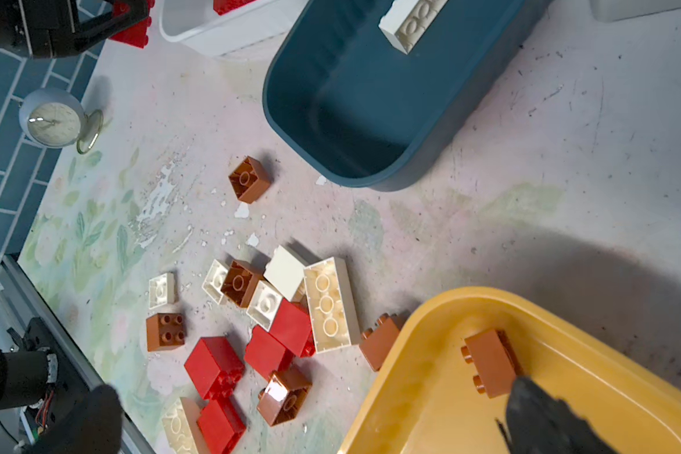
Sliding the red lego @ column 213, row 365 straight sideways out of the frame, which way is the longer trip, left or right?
Right
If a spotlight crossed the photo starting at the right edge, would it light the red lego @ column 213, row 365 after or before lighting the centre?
After
